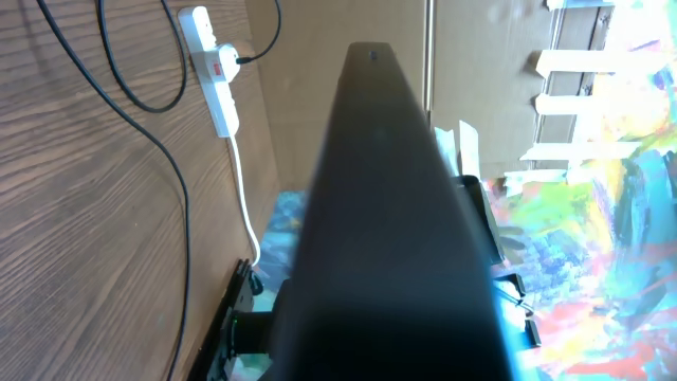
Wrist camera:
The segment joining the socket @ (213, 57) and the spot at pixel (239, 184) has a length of 25.0 cm.
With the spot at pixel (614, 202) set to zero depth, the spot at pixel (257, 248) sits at -32.3 cm.
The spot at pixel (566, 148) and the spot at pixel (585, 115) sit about 10.0 cm from each other.
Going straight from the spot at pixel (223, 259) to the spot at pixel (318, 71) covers 54.5 cm.
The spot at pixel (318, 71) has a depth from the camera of 89.5 cm.
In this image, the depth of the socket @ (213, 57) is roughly 52.3 cm.
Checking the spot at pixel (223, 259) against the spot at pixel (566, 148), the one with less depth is the spot at pixel (223, 259).
